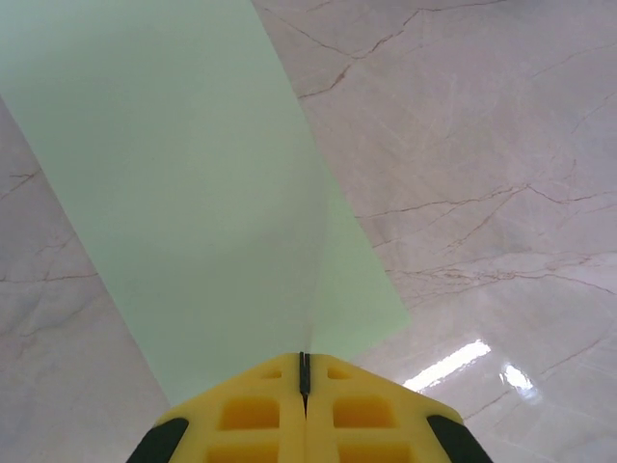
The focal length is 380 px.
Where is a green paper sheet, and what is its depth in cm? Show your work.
Position in the image: (155, 108)
Edges: (76, 230), (303, 116)
Size in the image = sqrt((303 - 76)^2 + (230 - 116)^2) = 254 px
True size ≈ 9.7 cm
Depth = focal length * true size / size in the image = 380 * 9.7 / 254 = 14.5 cm
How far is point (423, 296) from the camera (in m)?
0.149
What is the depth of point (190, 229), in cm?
14.5
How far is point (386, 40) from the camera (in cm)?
15.6
